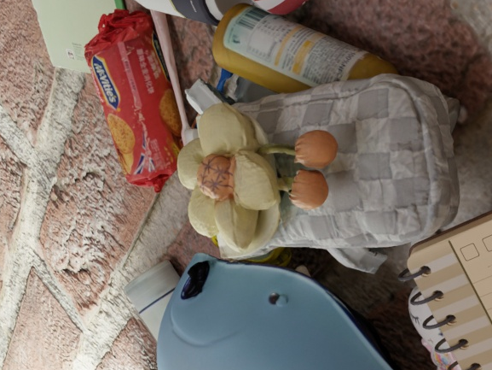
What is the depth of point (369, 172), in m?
0.44
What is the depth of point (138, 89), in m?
0.73
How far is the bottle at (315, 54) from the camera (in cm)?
56.7
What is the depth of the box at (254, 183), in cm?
63.3
